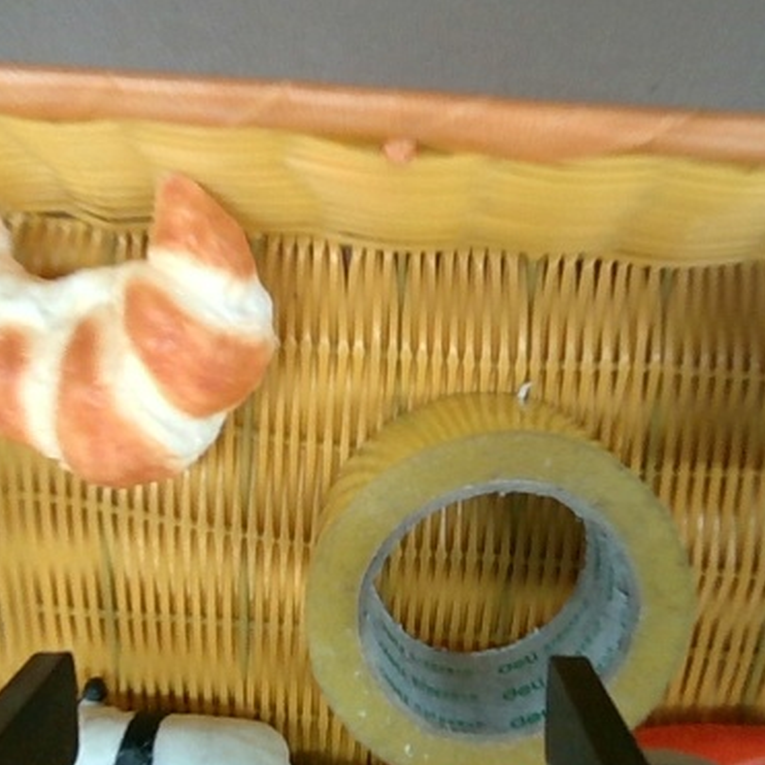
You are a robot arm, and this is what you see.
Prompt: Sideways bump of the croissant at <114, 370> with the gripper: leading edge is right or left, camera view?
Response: left

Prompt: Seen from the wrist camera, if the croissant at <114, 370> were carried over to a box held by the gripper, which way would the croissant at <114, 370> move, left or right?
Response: right

